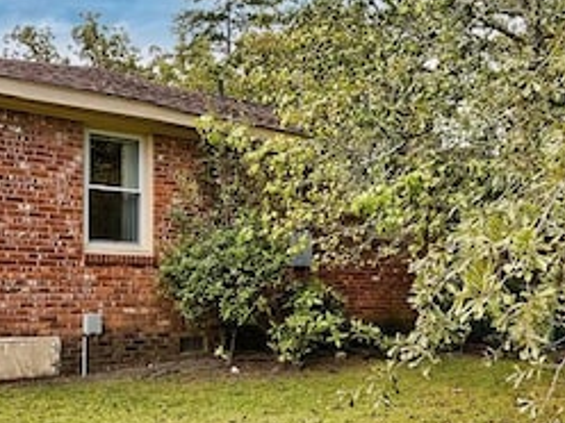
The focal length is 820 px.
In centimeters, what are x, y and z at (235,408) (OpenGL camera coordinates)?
(-42, -176, -747)

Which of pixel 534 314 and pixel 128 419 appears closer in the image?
pixel 534 314

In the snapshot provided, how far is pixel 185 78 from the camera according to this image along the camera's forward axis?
2405 centimetres

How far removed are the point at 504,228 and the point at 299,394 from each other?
586 centimetres

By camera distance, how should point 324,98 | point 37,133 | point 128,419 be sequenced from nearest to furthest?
point 324,98
point 128,419
point 37,133

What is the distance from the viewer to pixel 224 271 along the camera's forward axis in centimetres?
970

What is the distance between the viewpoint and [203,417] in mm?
7054

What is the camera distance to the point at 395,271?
12.7m

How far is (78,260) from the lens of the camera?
9548mm

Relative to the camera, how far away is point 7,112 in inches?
358

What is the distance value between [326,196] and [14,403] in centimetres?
407

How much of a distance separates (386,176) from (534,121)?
170cm

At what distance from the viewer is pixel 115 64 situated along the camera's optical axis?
28.7 m

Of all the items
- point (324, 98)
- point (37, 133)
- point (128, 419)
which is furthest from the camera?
point (37, 133)

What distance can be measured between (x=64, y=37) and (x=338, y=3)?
23262 mm

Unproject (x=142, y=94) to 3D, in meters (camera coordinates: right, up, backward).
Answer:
(-1.91, 1.60, -11.12)

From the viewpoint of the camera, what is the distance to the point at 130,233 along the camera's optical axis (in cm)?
1017

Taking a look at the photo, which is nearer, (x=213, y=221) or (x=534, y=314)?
(x=534, y=314)

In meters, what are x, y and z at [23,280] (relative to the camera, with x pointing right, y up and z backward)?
(-2.86, -0.76, -9.10)

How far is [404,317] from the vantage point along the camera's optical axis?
12688 millimetres

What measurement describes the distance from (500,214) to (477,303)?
364 millimetres

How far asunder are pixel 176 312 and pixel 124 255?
1.01 meters
